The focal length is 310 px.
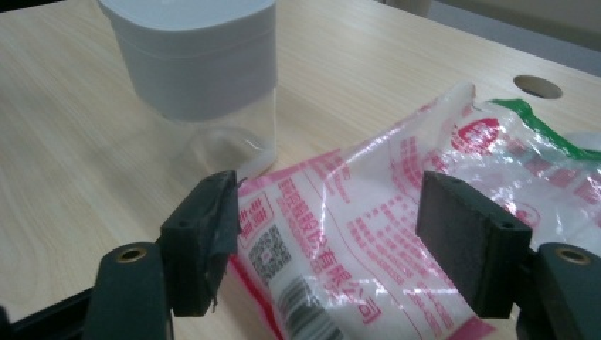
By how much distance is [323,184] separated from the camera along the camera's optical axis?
0.149 metres

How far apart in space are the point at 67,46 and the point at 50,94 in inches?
3.90

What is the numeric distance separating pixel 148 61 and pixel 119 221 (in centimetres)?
10.7

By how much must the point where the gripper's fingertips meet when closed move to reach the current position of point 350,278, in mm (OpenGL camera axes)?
(11, -36, -7)

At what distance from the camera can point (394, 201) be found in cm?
14.7

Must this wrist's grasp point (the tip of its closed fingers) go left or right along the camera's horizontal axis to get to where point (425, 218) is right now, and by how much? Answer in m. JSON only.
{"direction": "right", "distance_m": 0.031}

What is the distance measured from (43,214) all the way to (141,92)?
10.9 centimetres

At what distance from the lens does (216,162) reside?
233mm

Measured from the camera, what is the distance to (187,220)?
0.068 m

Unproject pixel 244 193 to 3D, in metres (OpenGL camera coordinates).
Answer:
(-0.031, -0.013, -0.171)

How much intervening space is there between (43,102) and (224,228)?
29.2 centimetres

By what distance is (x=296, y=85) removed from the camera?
31.6cm

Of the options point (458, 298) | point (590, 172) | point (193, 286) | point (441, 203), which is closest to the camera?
point (193, 286)

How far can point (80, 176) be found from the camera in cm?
21.7

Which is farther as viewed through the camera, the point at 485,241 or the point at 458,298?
the point at 458,298

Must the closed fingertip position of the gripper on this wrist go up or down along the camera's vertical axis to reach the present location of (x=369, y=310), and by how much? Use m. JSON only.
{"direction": "down", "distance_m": 0.045}

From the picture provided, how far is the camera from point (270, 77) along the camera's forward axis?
6.84 inches

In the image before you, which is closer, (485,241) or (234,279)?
(485,241)

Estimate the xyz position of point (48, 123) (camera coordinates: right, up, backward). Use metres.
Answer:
(-0.208, 0.038, -0.254)

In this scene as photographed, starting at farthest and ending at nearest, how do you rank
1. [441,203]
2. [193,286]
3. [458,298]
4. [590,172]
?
[590,172]
[458,298]
[441,203]
[193,286]

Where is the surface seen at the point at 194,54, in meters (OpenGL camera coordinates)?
(-0.046, 0.051, -0.134)

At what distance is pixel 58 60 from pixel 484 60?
1.598ft

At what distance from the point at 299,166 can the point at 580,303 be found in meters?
0.127

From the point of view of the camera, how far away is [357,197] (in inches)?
5.73

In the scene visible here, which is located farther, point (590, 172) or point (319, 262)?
point (590, 172)

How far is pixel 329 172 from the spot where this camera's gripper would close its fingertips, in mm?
43

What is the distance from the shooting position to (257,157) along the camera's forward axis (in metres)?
0.215
